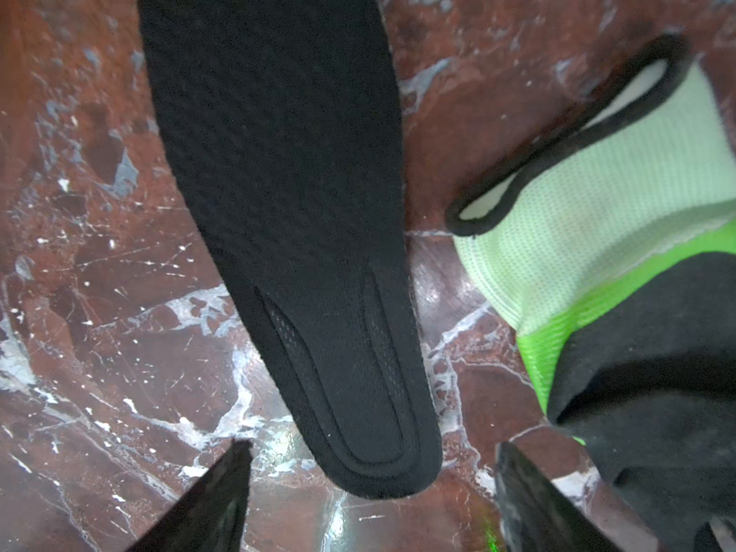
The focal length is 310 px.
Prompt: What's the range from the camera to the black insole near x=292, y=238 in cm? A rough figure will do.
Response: 11 centimeters

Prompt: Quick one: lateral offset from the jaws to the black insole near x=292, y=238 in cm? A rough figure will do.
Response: 3 centimeters to the left

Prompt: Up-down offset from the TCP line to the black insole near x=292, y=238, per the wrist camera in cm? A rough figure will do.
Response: 5 centimeters up

